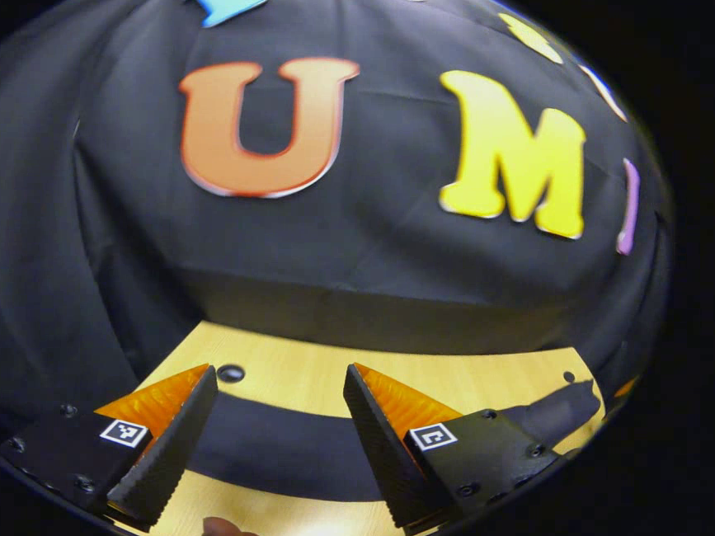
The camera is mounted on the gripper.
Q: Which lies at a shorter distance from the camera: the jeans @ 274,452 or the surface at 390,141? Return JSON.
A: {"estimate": "jeans @ 274,452"}
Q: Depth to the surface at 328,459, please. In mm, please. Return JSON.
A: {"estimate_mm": 254}
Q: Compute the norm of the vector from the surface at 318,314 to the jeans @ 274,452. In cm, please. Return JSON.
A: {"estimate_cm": 30.1}
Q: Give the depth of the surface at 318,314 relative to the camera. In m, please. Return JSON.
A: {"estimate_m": 0.498}
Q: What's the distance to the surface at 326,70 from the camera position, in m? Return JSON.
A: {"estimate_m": 0.311}
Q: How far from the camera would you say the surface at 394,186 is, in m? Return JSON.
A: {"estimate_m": 0.414}
